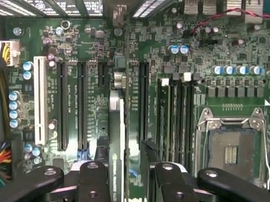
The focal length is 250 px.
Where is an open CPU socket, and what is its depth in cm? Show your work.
Location: (232, 152)
Opposite edges: (195, 147), (266, 147)
Span in pixels = 266 - 195 = 71 px
Physical span ~ 7.7 cm
Distance = focal length * physical span / span in pixels = 250 * 7.7 / 71 = 27.1 cm
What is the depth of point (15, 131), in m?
0.250
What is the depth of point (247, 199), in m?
0.083
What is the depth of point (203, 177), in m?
0.097
